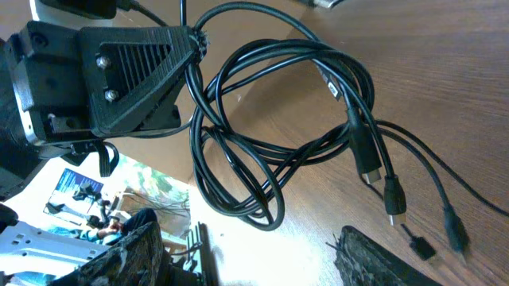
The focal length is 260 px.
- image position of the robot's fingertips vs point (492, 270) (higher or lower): higher
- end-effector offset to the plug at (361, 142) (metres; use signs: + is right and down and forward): (0.057, -0.015, 0.051)
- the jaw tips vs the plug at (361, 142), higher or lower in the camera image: lower
